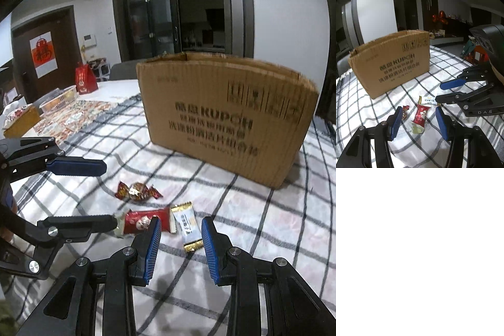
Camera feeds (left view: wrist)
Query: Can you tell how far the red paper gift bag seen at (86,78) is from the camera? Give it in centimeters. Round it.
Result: about 72 centimeters
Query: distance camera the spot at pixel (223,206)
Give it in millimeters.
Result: about 187 millimeters
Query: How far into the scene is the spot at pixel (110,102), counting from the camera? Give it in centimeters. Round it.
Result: about 54 centimeters
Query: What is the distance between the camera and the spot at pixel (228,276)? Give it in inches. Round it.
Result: about 2 inches
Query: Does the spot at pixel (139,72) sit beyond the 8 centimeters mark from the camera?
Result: yes
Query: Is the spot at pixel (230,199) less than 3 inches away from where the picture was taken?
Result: no
